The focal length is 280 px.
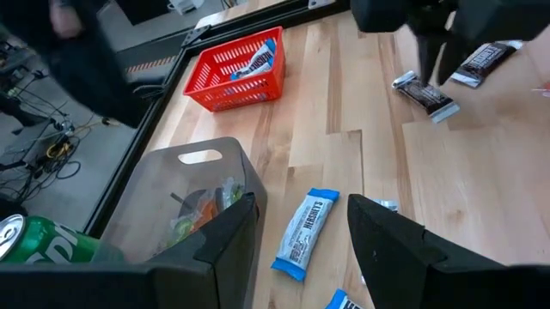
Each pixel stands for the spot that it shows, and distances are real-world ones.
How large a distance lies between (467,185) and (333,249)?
132 millimetres

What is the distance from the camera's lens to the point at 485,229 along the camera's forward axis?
0.728 ft

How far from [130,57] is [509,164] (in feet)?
12.297

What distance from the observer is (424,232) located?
0.239 ft

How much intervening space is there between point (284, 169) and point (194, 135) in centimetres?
18.5

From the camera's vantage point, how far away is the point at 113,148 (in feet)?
7.324

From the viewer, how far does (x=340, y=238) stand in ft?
0.861

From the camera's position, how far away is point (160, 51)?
300.7cm

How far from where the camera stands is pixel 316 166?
12.66 inches

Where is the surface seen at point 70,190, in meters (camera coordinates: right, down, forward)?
(-1.587, 0.261, 2.117)

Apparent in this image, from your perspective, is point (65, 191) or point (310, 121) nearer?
point (310, 121)

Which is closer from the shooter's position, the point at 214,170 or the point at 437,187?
the point at 437,187

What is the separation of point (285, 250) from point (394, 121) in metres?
0.188

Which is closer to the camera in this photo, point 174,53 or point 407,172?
point 407,172

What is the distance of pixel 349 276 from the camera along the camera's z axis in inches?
9.45

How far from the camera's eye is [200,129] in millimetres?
448

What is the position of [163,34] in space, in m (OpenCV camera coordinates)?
(-1.338, -1.440, 3.250)
